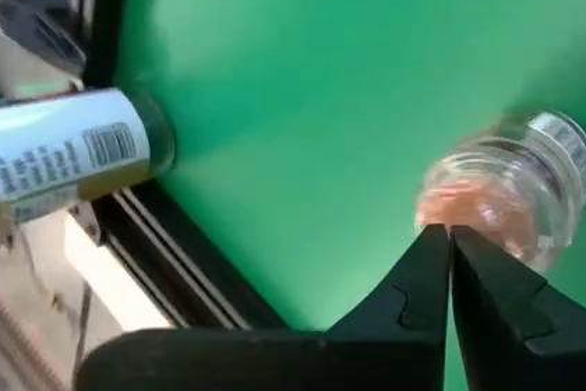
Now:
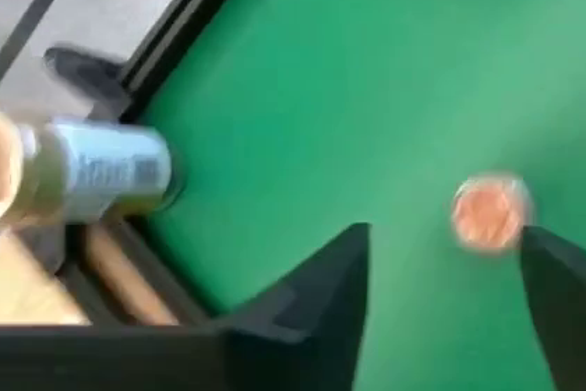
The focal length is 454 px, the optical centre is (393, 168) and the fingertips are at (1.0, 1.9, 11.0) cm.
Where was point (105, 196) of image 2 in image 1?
[60, 189]
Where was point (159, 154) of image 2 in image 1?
[126, 116]
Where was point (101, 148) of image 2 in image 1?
[23, 142]
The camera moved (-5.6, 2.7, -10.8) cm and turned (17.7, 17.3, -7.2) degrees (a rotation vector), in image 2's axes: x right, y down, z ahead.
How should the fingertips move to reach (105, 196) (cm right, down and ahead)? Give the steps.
Match in image 1: (60, 189)
Lens distortion: small
With the camera's turn undone = (60, 189) rotated by (-17.7, -17.3, 7.2) degrees = (-268, 300)
Disparity in x = -268 - 105 = -373 px
Pixels from centre = -268 - 393 = -661 px
Depth = (focal length * move right - pixels from centre * move ahead) / disparity = (454 * (-5.6) - (-661) * (-10.8)) / (-373) = (-2542.4 - 7138.8) / (-373) = -9681.2 / (-373) = 26.0 cm
Right of the camera ~ -16.7 cm
Down from the camera ~ 1.6 cm
Offset = (right, down, depth) - fingertips = (-16.7, 1.6, 26.0) - (1.0, 1.9, 11.0) = (-17.7, -0.3, 15.0) cm
Between the fingers? no
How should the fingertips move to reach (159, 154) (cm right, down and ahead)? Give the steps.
Match in image 1: (126, 116)
Lens distortion: small
With the camera's turn undone = (126, 116) rotated by (-17.7, -17.3, 7.2) degrees = (-105, 210)
Disparity in x = -105 - 159 = -264 px
Pixels from centre = -105 - 393 = -498 px
Depth = (focal length * move right - pixels from centre * move ahead) / disparity = (454 * (-5.6) - (-498) * (-10.8)) / (-264) = (-2542.4 - 5378.4) / (-264) = -7920.8 / (-264) = 30.0 cm
Right of the camera = (x - centre x) * depth / focal length = (159 - 393) * 30.0 / 454 = -15.5 cm
Down from the camera = (y - centre y) * depth / focal length = (154 - 168) * 30.0 / 454 = -0.9 cm
Offset = (right, down, depth) - fingertips = (-15.5, -0.9, 30.0) - (1.0, 1.9, 11.0) = (-16.5, -2.8, 19.0) cm
Between the fingers? no
